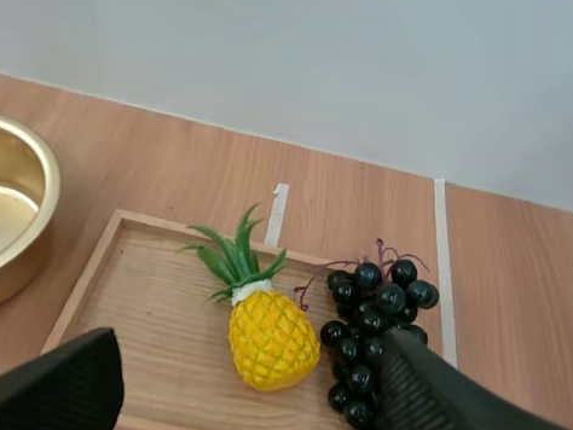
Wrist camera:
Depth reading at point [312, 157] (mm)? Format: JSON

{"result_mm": 494}

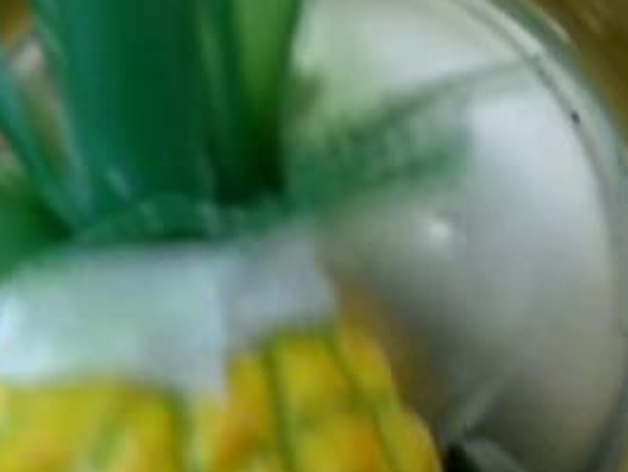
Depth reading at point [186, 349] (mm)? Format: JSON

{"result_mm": 86}

